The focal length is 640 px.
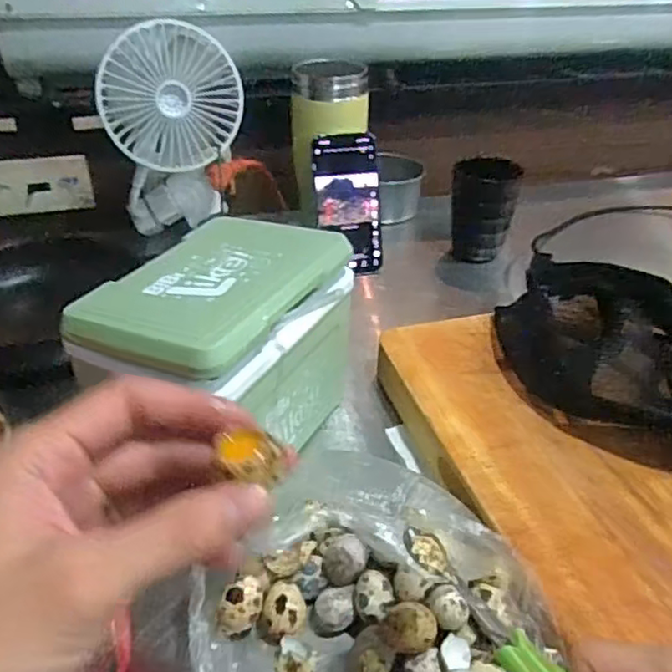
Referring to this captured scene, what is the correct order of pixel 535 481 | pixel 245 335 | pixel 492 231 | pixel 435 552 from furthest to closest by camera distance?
pixel 492 231
pixel 535 481
pixel 245 335
pixel 435 552

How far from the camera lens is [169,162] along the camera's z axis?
663mm

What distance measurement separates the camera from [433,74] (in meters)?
0.874

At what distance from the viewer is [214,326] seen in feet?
1.229

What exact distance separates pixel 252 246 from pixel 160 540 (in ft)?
0.956

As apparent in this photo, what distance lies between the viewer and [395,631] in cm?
33.8

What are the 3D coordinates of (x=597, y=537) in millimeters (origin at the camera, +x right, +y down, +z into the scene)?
(159, 123, 388)

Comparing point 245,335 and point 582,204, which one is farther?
point 582,204

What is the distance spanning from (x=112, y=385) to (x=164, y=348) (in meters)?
0.134

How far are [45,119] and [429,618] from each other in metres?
0.688

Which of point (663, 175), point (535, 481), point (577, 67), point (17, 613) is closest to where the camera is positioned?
point (17, 613)

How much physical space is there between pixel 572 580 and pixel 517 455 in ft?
0.321

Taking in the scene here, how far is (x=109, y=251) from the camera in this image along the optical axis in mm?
771

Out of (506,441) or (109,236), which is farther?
(109,236)

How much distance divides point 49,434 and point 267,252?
0.257 m

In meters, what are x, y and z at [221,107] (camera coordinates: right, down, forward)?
(-0.117, -0.235, 0.656)

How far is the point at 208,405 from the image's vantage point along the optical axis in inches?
9.43

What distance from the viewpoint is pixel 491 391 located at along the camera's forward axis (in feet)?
1.638

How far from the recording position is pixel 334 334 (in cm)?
47.8

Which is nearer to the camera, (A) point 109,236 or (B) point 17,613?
(B) point 17,613

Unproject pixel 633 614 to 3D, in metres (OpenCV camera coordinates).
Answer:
(0.161, 0.151, 0.346)

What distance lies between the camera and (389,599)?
0.361 m

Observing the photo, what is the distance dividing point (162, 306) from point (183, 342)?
44 mm
